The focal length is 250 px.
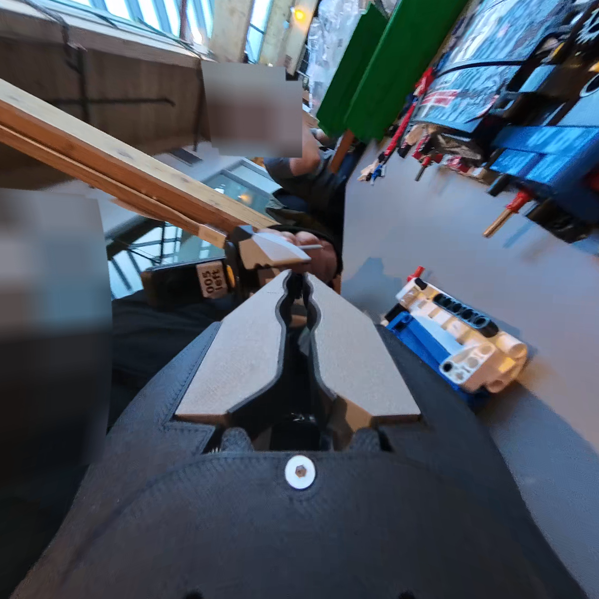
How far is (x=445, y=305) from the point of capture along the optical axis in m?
0.135

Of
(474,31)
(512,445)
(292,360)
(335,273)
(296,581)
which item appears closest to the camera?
(296,581)

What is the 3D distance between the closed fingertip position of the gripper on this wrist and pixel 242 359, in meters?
0.082

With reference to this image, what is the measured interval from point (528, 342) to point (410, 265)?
131 millimetres

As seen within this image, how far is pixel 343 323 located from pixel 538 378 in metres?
0.080

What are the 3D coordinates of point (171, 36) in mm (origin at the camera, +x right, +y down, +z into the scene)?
(-1984, -4066, 3892)

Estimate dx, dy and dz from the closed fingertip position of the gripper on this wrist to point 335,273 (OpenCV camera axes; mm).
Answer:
(42, -16, 134)

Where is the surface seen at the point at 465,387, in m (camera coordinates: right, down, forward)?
(0.072, 0.038, 0.109)

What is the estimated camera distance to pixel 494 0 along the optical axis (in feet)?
0.399

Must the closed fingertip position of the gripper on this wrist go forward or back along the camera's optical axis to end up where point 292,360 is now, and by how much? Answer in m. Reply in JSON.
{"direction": "forward", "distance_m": 0.228}

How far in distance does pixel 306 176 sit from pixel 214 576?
1.481 meters

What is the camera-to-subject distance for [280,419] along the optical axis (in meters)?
0.311

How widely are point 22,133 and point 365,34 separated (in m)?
1.353

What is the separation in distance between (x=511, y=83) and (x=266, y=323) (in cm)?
13.6

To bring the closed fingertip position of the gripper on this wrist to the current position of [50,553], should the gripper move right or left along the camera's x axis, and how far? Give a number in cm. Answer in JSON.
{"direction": "left", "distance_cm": 4.2}

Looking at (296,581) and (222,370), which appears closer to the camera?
(296,581)

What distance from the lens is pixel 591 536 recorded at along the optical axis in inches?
2.77

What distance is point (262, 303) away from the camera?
10.6 centimetres

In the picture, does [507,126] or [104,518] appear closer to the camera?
[104,518]

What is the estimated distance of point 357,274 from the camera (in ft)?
1.154

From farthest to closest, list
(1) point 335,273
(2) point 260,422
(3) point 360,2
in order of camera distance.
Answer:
(3) point 360,2 → (1) point 335,273 → (2) point 260,422

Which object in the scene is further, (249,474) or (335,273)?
(335,273)

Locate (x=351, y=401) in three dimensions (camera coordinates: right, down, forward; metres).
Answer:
(0.014, 0.027, 0.068)

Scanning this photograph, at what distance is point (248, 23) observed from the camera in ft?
13.336

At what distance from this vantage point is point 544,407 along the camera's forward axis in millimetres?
93

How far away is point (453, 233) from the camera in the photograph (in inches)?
7.49

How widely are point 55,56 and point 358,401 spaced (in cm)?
402.3
